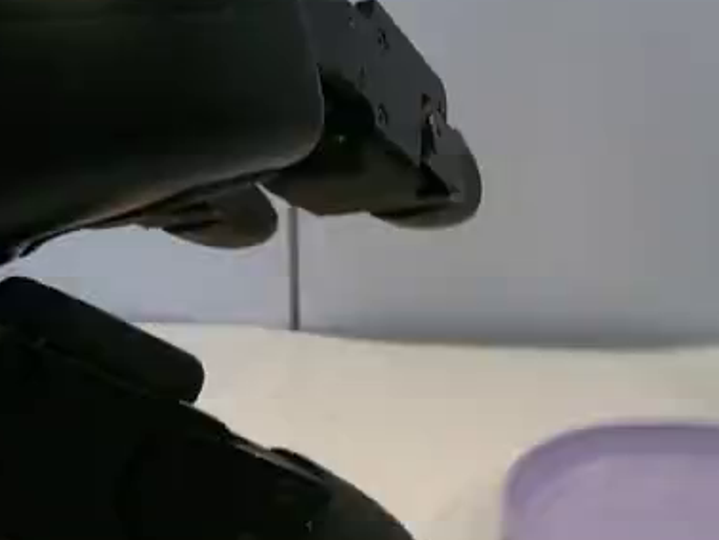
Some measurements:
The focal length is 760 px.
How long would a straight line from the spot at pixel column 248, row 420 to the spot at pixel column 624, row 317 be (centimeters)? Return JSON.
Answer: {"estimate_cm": 30.7}
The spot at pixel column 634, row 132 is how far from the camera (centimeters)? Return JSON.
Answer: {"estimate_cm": 53.7}
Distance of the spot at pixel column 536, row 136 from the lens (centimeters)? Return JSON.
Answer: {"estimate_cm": 54.3}
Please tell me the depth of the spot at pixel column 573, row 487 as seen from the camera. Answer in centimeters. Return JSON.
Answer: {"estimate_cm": 34.5}
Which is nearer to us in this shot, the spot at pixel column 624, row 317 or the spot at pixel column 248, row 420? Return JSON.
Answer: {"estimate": "spot at pixel column 248, row 420"}
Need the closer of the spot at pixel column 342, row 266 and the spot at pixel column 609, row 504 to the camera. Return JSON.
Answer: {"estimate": "spot at pixel column 609, row 504"}
